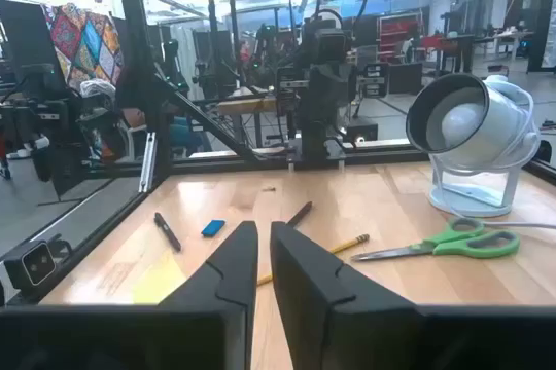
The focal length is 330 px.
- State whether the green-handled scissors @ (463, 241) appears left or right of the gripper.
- Right
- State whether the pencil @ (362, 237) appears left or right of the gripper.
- Right
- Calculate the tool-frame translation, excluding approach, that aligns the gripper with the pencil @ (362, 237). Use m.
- 0.157 metres to the right; 0.167 metres down
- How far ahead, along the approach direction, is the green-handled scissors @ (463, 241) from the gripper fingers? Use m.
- 0.253 metres
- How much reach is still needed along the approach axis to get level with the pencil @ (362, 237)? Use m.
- 0.290 metres
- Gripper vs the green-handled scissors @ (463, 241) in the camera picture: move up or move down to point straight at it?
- Down
